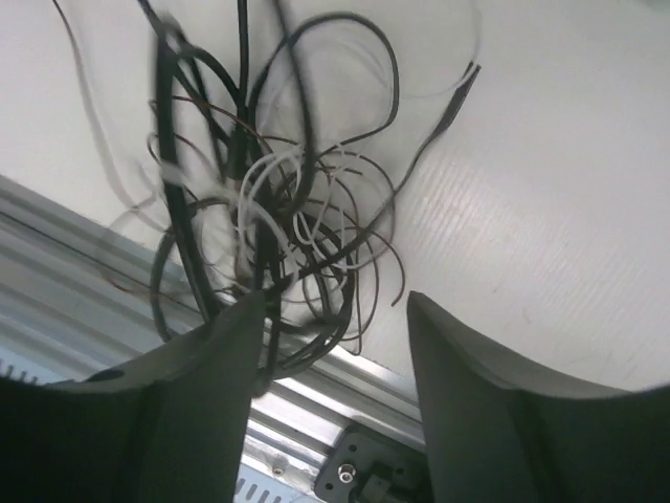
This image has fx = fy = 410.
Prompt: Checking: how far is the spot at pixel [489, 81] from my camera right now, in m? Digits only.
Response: 0.273

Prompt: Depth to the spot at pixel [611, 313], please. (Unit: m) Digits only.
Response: 0.298

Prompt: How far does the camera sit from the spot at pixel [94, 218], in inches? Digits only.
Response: 11.8

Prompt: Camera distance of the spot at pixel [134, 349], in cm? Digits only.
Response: 31.7

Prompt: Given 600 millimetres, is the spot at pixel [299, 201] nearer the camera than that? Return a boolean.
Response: true

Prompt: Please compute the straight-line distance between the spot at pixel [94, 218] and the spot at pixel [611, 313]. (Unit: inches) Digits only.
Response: 15.2

